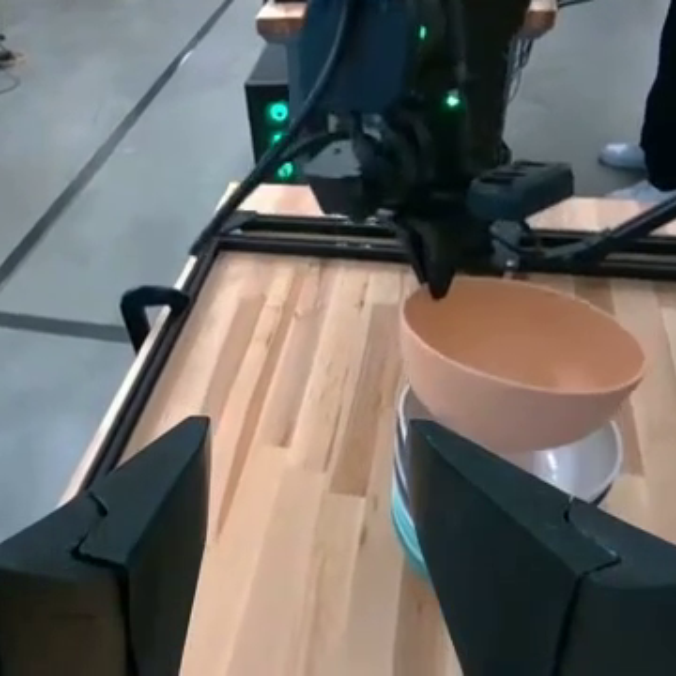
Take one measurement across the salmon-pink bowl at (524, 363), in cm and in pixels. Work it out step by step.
True size ≈ 12.8 cm
Edge pixels: (400, 333), (623, 400)
Size in the image = √((623 − 400)² + (400 − 333)²) = 233 px
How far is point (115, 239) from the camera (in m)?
2.577
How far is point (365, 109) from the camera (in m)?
0.334
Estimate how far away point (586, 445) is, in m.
0.443
